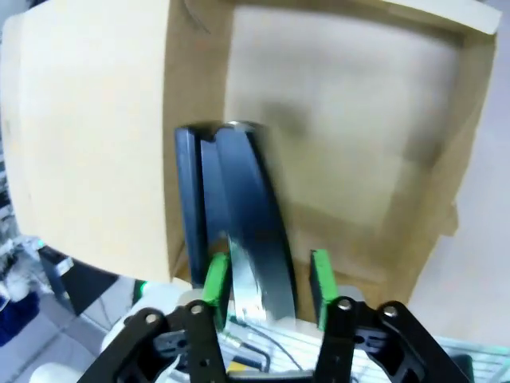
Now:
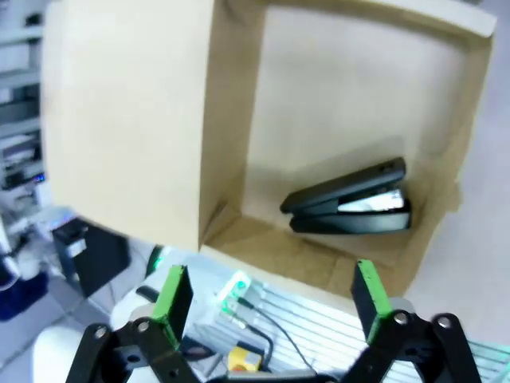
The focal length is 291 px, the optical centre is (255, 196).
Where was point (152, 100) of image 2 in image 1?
[112, 126]
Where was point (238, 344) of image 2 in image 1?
[235, 359]
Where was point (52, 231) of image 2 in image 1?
[38, 250]
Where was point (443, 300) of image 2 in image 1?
[444, 311]
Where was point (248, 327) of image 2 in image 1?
[243, 345]
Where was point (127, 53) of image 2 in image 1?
[81, 74]
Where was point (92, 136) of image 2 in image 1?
[55, 167]
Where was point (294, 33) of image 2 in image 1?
[268, 37]
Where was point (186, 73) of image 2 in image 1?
[146, 92]
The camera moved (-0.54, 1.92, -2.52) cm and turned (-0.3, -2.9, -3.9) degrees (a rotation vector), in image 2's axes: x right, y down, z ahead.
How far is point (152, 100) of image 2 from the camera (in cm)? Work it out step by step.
Match in image 1: (112, 126)
Lens distortion: too large to triangulate
Depth by eye ≈ 20.9 cm
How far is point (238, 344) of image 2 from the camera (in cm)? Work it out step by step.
Match in image 1: (235, 359)
Lens distortion: too large to triangulate
Depth by eye ≈ 65.3 cm
